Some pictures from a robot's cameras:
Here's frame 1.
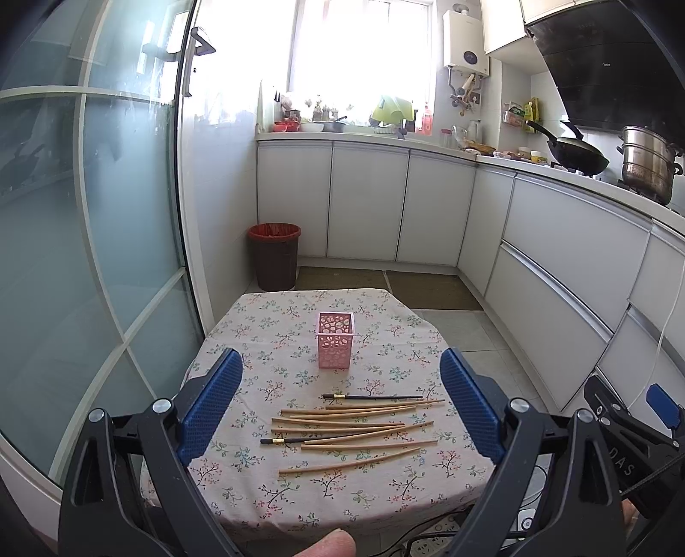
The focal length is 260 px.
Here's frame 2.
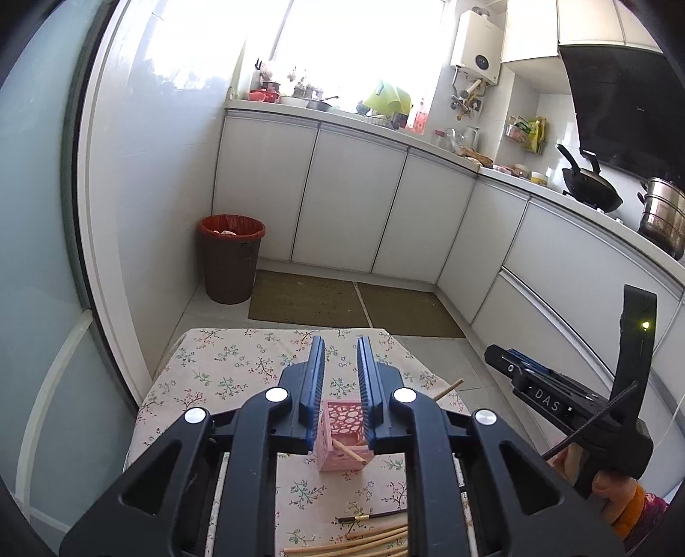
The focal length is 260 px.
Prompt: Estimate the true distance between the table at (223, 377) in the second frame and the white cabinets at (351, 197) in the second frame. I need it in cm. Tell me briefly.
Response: About 92.1 centimetres, straight-line.

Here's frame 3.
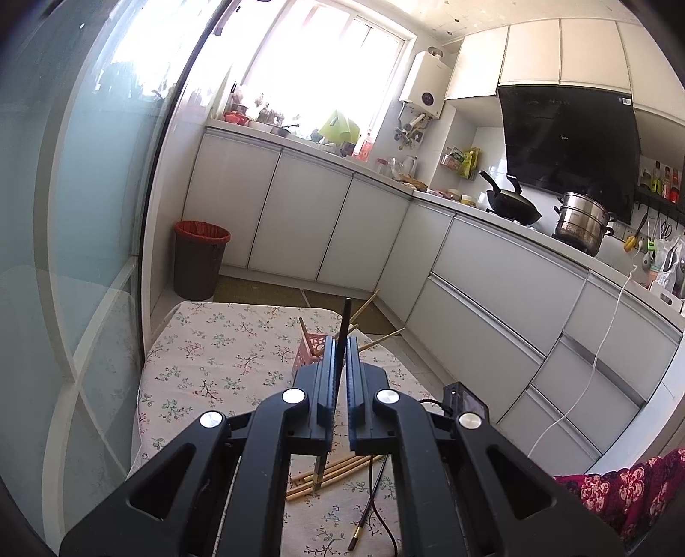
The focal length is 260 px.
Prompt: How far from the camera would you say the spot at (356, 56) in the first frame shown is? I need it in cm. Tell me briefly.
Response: Somewhere near 146.0 centimetres.

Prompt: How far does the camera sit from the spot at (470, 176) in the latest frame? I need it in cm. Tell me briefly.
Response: Roughly 169.9 centimetres.

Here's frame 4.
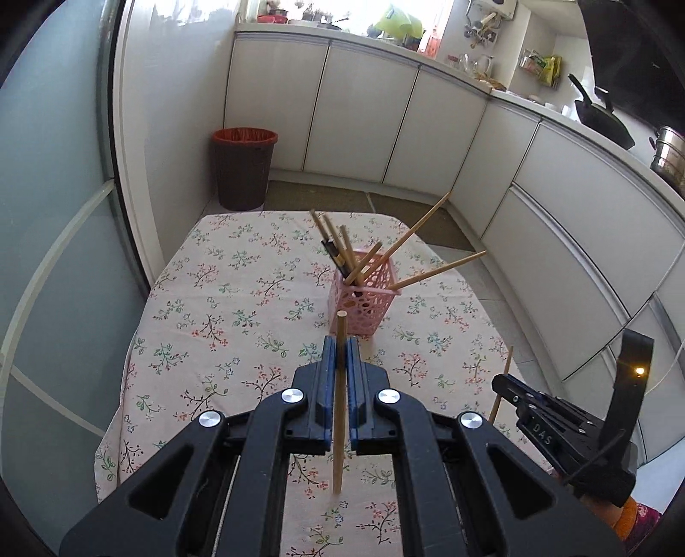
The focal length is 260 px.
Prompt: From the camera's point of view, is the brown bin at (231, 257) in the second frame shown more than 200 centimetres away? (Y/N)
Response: N

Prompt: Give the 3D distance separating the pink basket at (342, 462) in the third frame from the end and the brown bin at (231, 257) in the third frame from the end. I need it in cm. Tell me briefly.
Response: They're about 77.6 centimetres apart.

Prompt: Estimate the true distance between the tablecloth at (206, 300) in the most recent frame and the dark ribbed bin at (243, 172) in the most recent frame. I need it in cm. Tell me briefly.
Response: 68.2 centimetres or so.

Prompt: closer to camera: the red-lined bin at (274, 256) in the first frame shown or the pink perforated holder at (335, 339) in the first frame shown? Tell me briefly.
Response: The closer one is the pink perforated holder.

